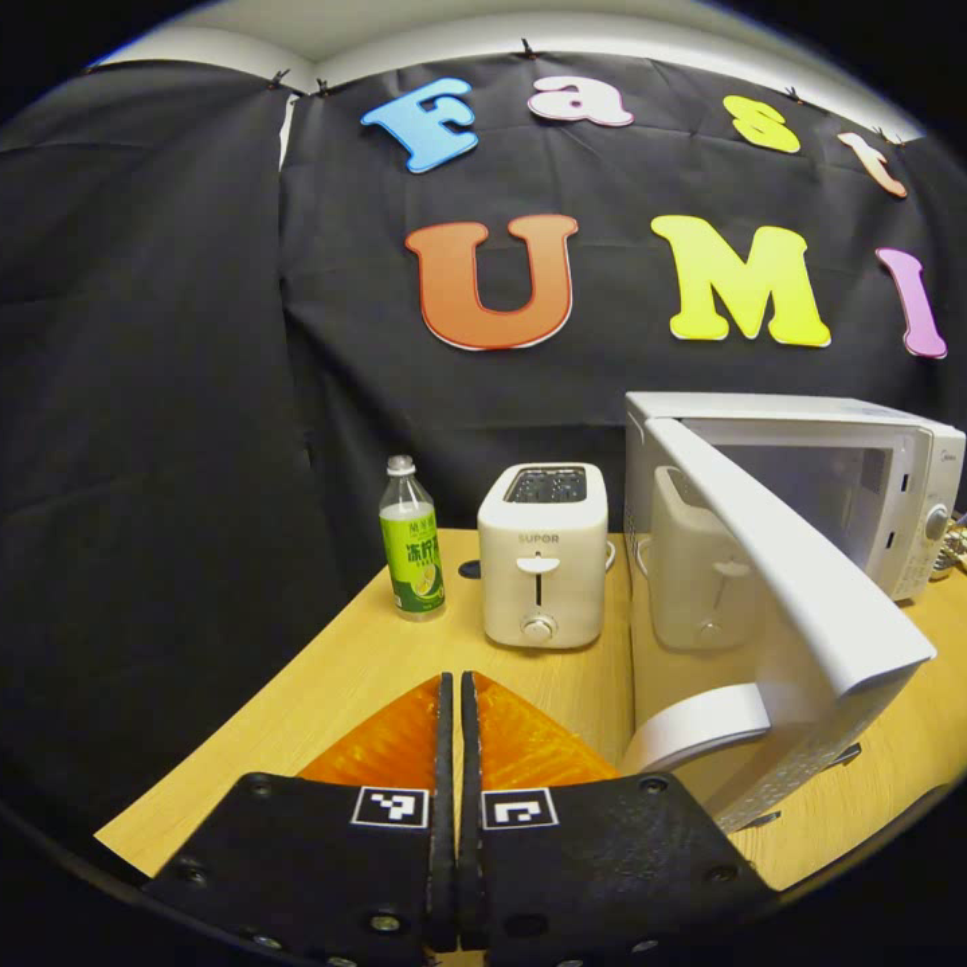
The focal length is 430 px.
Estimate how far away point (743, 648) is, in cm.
10.0
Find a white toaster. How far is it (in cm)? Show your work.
Pixel: (544, 508)
Edge pixels: (481, 556), (607, 556)
Span in pixels = 607 - 481 = 126 px
Real span ~ 10.9 cm
Depth = focal length * real span / span in pixels = 430 * 10.9 / 126 = 37.2 cm
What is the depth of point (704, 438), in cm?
32.2
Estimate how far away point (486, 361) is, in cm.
68.9
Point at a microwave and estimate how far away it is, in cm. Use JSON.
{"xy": [842, 445], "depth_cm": 29.3}
